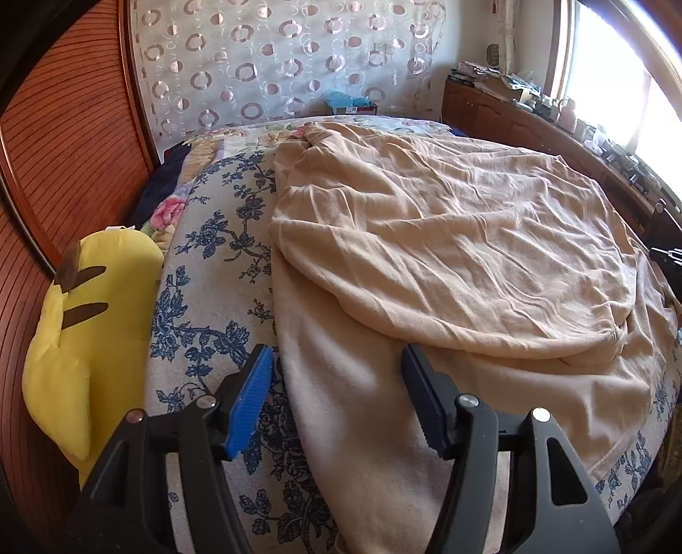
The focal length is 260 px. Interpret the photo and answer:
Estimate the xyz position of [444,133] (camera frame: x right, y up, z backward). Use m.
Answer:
(0.540, 0.766, -1.105)

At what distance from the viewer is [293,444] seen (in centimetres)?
9.6

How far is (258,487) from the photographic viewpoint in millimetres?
82

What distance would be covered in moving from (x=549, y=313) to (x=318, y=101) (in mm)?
1978

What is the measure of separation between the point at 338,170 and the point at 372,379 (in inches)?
5.46

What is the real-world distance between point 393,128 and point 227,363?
1.254 meters

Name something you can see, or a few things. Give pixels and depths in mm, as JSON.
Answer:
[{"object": "wrinkled beige cotton garment", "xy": [447, 256], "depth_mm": 155}, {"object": "blue-flowered white bedspread", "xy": [213, 298], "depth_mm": 144}]

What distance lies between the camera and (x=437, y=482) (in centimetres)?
7.7

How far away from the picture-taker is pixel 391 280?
13.5 centimetres

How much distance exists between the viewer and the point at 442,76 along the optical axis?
1.510m

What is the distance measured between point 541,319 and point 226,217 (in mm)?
238

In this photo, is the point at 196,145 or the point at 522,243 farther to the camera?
the point at 196,145

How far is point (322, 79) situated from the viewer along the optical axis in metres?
1.443

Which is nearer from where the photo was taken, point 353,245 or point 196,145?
point 353,245

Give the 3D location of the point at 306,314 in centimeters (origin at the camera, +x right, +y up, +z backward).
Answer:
(-1.6, -1.5, -13.0)

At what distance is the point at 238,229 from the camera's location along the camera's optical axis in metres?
0.184

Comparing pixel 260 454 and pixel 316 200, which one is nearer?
pixel 260 454

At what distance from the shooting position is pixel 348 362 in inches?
4.48
